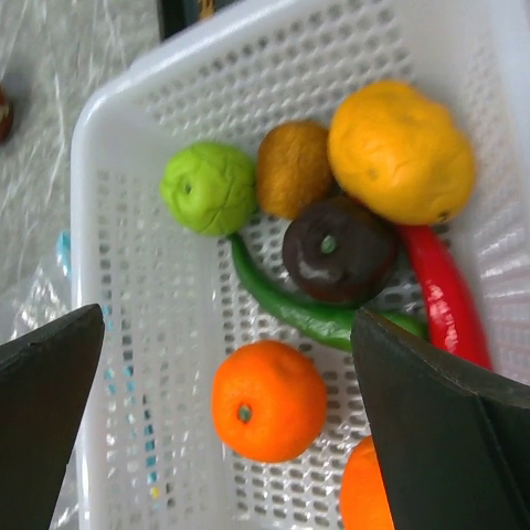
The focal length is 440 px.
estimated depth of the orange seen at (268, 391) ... 25.1 centimeters
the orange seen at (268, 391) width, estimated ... 7.2 centimeters
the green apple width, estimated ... 6.3 centimeters
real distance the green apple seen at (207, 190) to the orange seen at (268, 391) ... 13.0 centimeters
